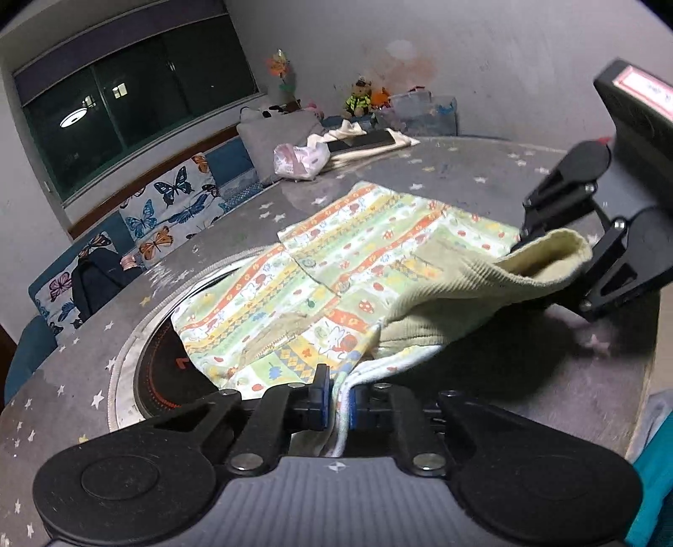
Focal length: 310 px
Estimate how far from the lens the round grey starred table at (463, 168) is. Tell me briefly.
That's 44.3 cm.

How much larger is the depth of the pink plastic bag at (301, 158) than that of the ribbed green collar at (484, 290)? Tell me briefly.
Just about 45.6 cm.

Work out which of the round recessed burner at (160, 370) and pixel (562, 235) is closer to the camera. Tell me briefly.
Pixel (562, 235), it seems.

